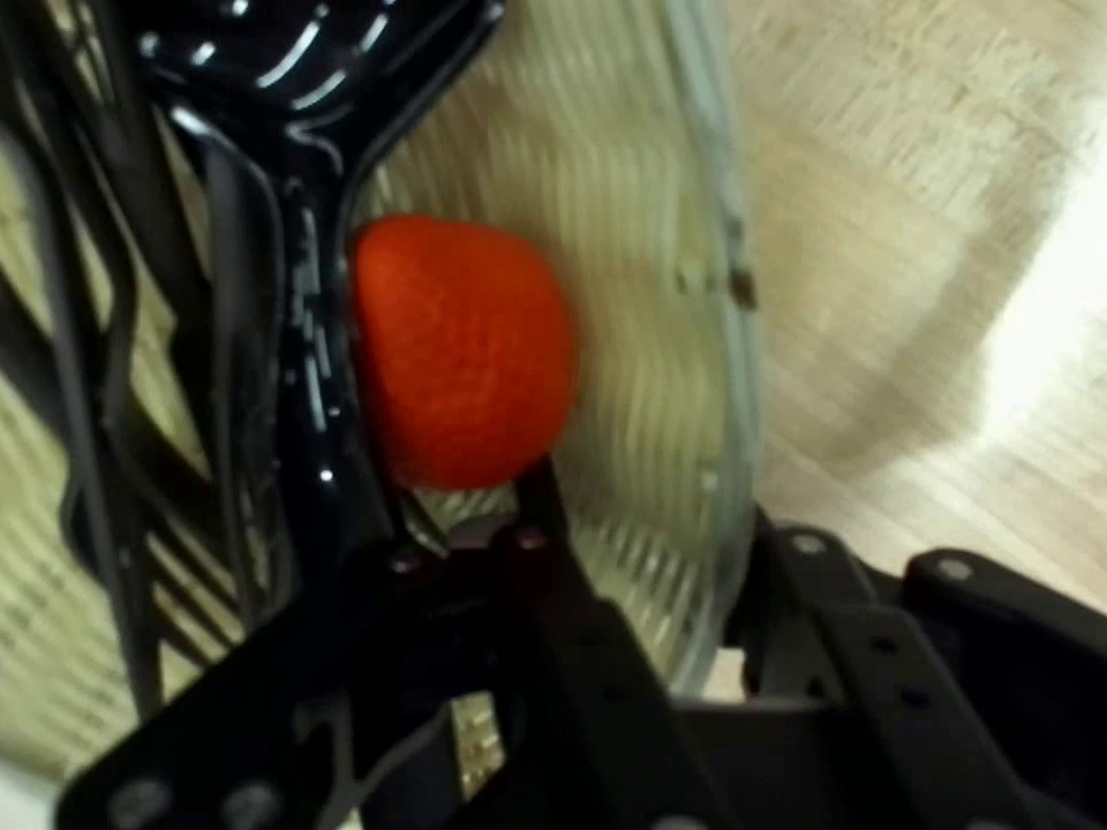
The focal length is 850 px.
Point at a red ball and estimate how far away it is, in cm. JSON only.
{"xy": [466, 351], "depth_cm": 13.4}
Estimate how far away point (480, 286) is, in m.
0.14
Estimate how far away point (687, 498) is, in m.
0.14
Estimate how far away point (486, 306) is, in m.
0.14
